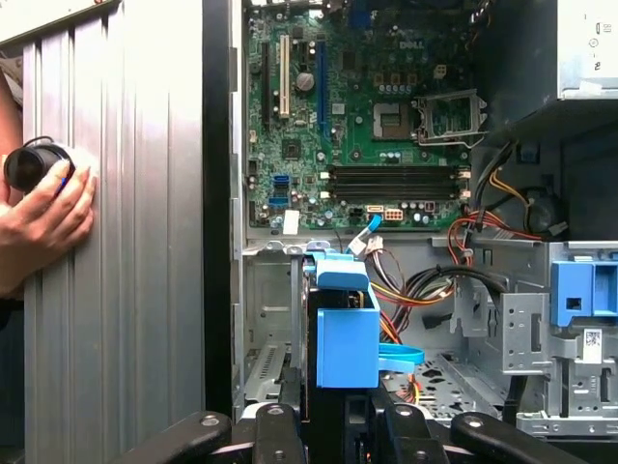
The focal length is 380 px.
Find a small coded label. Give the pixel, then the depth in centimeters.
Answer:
(591, 342), 27.4 centimeters

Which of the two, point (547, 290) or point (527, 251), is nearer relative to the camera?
point (547, 290)

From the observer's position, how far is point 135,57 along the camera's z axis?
1.442ft

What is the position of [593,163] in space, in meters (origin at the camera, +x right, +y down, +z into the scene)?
(0.279, -0.072, 0.370)

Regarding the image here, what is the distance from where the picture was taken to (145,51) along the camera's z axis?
43.9 cm

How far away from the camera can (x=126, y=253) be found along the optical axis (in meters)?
0.445

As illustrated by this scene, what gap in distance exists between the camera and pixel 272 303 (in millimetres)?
437

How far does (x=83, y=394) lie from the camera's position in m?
0.450

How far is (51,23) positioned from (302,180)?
342 millimetres

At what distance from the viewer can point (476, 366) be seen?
1.309 feet

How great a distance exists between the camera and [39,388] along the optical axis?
0.450 metres

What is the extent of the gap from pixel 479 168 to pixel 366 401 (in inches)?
14.51

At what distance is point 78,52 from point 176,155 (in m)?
0.167

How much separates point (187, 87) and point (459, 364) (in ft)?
1.427

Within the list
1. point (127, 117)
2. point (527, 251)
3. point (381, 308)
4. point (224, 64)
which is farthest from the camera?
point (127, 117)

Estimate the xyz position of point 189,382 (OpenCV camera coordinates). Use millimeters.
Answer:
(-141, 171, 448)

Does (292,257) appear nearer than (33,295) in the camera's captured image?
Yes

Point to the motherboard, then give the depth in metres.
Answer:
[357, 97], 0.416 metres

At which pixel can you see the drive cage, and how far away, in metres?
(565, 388), 0.276 metres

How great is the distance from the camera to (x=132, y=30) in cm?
44.0
